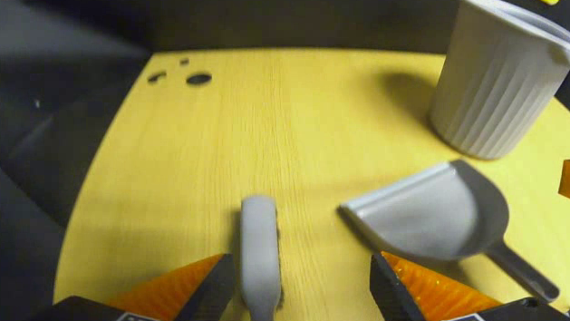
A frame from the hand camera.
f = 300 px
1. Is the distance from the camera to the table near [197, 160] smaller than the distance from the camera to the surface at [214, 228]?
No.
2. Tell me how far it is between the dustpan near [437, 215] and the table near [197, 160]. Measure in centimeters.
About 34.5 cm.
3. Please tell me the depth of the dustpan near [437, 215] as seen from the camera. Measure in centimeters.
About 33.4 cm.
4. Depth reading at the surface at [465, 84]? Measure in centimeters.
About 35.5 cm.
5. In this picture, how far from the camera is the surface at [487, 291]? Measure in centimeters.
About 25.3 cm.
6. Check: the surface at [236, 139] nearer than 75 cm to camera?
Yes.
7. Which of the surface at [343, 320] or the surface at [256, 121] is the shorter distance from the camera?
The surface at [343, 320].
